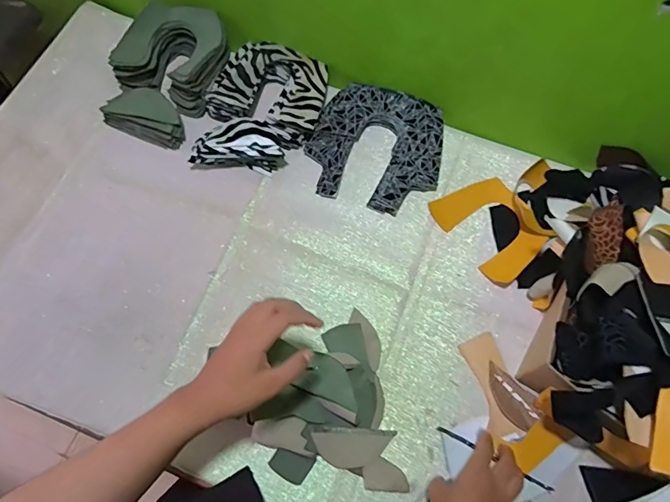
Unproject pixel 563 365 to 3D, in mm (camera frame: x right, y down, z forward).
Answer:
(251, 127, 495)

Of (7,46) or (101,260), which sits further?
(7,46)

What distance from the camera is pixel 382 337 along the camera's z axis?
60.4 centimetres

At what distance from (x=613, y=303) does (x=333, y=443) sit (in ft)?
1.120

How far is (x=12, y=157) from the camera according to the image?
0.706 metres

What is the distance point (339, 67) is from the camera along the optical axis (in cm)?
75.1

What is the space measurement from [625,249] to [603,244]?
0.022m

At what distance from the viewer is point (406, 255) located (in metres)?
0.654

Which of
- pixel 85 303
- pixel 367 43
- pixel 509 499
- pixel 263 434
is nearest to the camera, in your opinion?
pixel 509 499

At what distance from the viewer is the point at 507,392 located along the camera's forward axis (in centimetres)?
57.3

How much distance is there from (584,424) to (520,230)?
27.9 centimetres

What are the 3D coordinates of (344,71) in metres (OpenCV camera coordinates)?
(0.016, -0.284, 0.752)

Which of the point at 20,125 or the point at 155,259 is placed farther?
the point at 20,125

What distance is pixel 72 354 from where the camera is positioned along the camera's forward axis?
596 millimetres

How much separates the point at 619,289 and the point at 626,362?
0.241 feet

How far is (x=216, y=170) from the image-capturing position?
2.298ft

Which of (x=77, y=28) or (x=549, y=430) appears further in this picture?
(x=77, y=28)

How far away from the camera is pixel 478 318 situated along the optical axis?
0.615 metres

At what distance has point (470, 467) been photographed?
485 mm

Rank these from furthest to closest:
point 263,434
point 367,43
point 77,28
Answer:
point 77,28 > point 367,43 > point 263,434

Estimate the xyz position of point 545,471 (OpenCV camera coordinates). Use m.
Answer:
(0.254, 0.266, 0.536)

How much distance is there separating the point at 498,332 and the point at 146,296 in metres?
0.477

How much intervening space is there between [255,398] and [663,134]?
593mm
